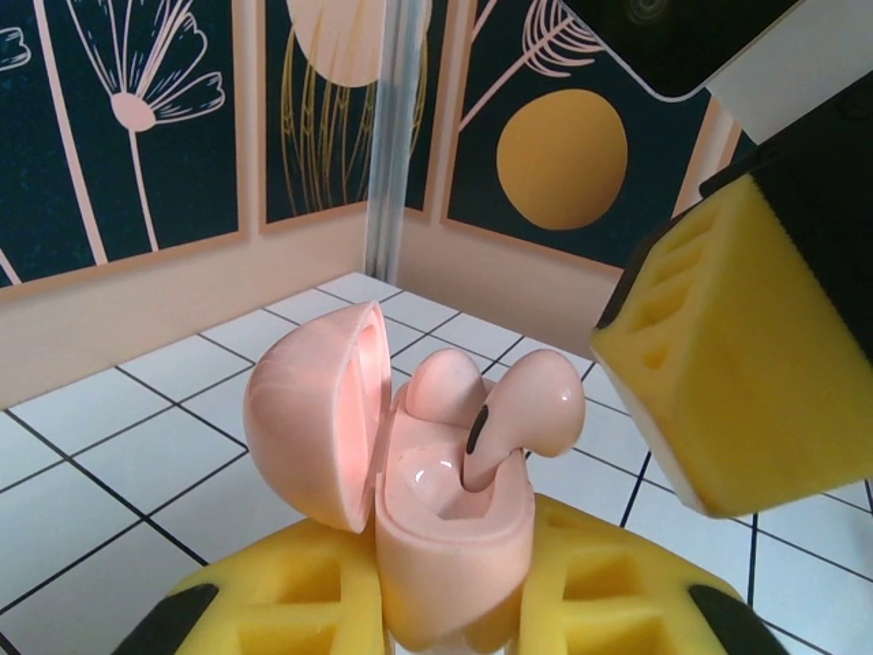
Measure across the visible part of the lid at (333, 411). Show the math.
Actual size: about 2.6 cm
Edge pixels: (244, 395), (387, 421)
Apparent size = sqrt((387 - 244)^2 + (421 - 395)^2) = 145 px
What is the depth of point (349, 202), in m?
0.800
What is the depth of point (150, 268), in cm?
55.3
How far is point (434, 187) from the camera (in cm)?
81.6
